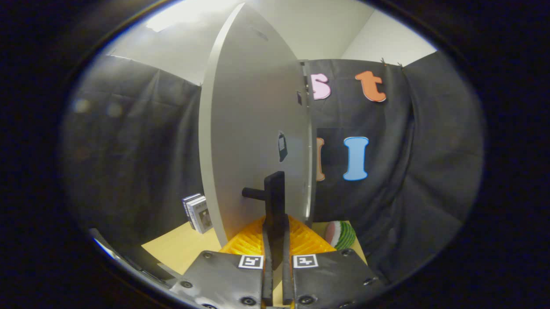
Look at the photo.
Q: Which one is deeper in the image, the spot at pixel 317,210 or the table located at 177,248?
1. the table located at 177,248
2. the spot at pixel 317,210
A: 2. the spot at pixel 317,210
Q: Compute the depth of the spot at pixel 158,154 in camera coordinates.
1. 72.0 cm
2. 39.1 cm
A: 1. 72.0 cm
Q: So how far away from us is the spot at pixel 391,129 in this picture?
1. 33.1 cm
2. 63.9 cm
A: 2. 63.9 cm
Q: I want to know how far the spot at pixel 359,166 is from the camera.
1. 566.1 cm
2. 75.9 cm
3. 289.7 cm
4. 148.3 cm
A: 2. 75.9 cm
Q: Not the pixel distance, the real one: how far is the spot at pixel 196,232 from the spot at pixel 317,210?
1. 83.0 cm
2. 143.4 cm
A: 1. 83.0 cm
